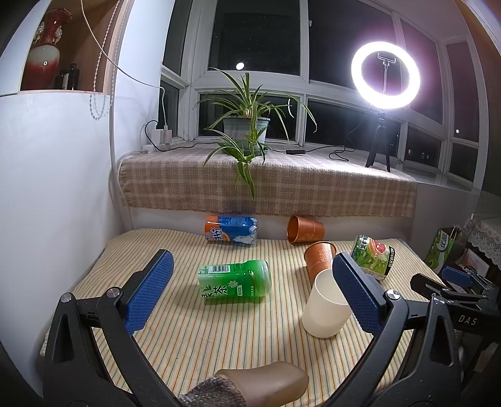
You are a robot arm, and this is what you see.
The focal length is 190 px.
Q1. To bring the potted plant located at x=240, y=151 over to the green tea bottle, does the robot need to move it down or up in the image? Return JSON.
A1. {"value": "down"}

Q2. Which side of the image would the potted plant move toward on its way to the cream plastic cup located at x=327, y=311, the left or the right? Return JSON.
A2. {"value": "right"}

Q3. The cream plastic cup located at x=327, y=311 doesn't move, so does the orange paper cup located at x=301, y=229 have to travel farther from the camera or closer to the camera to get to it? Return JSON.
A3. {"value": "closer"}

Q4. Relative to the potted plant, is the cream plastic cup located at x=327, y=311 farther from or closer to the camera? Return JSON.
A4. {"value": "closer"}

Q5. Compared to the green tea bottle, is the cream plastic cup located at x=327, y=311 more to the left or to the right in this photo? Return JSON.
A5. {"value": "right"}

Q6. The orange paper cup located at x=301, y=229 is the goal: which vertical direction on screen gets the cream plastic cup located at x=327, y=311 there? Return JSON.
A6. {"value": "up"}

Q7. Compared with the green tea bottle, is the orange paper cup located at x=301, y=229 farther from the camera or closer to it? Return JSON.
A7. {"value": "farther"}

